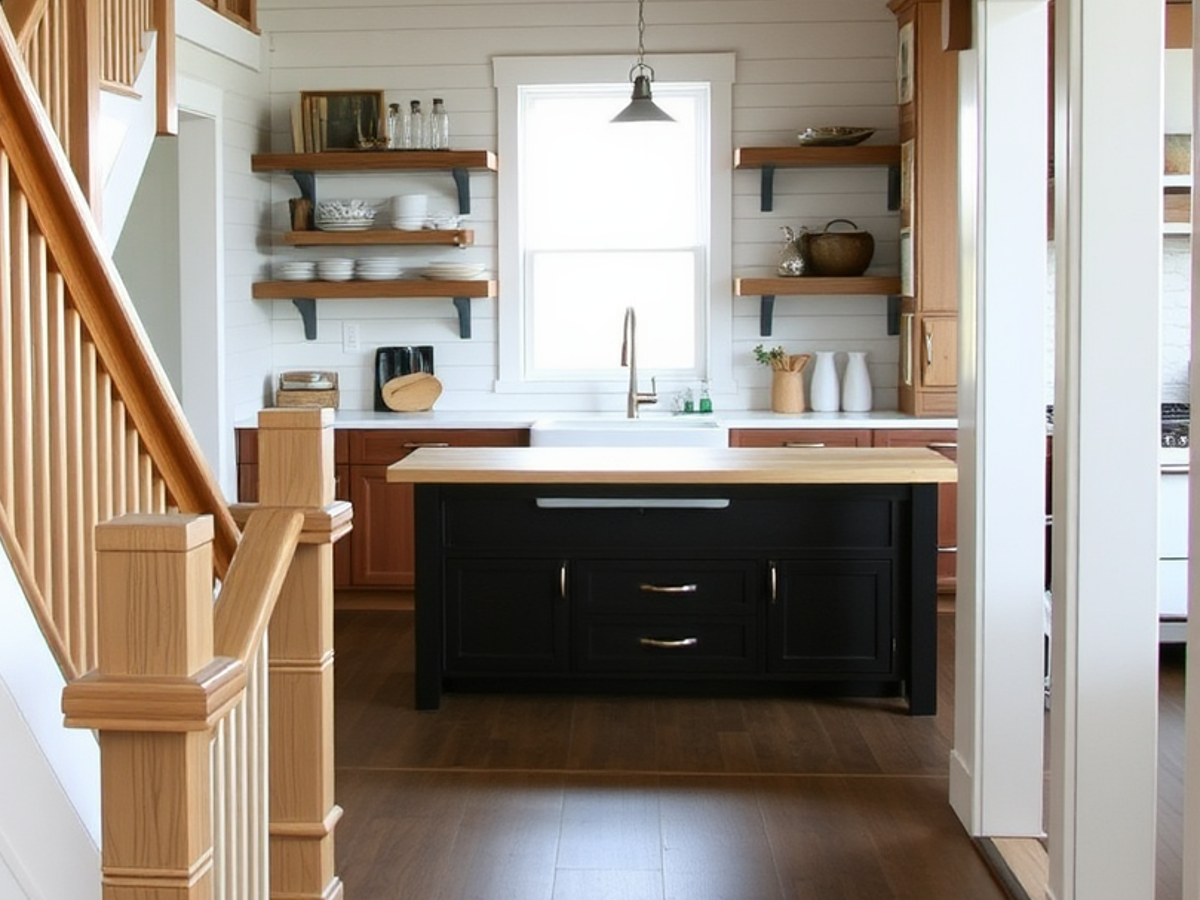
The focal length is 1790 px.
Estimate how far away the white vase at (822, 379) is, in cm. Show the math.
Edge pixels: (826, 351), (826, 414)
Actual size ≈ 28.9 cm
Size in the image = 414 - 351 = 63 px
Distance from the camera = focal length · actual size / size in the image = 1790 · 28.9 / 63 = 821.1 cm
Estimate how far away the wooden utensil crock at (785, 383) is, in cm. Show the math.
Edge pixels: (781, 346), (781, 414)
Actual size ≈ 31.6 cm
Size in the image = 414 - 346 = 68 px
Distance from the camera = focal length · actual size / size in the image = 1790 · 31.6 / 68 = 831.8 cm
